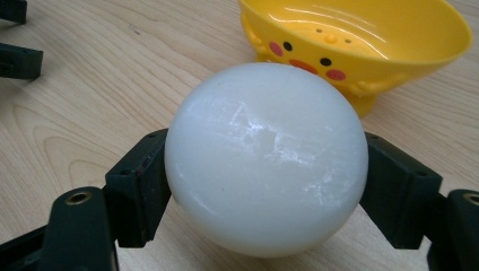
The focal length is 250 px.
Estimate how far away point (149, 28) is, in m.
0.21
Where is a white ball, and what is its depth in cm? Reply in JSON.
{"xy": [266, 158], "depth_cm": 6.9}
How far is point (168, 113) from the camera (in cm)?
17.0
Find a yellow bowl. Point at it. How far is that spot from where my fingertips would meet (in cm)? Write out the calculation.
Where the fingertips would meet: at (258, 149), depth ≈ 11.2 cm
Yellow bowl: at (363, 42), depth ≈ 17.6 cm
Ahead = object depth - fingertip depth = 17.6 - 11.2 = 6.4 cm
Right of the fingertips ≈ 8.1 cm
Down from the fingertips ≈ -7.4 cm
Total distance = √(ahead² + right² + down²) = √(6.4² + 8.1² + (-7.4)²) = 12.7 cm
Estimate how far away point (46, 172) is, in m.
0.15
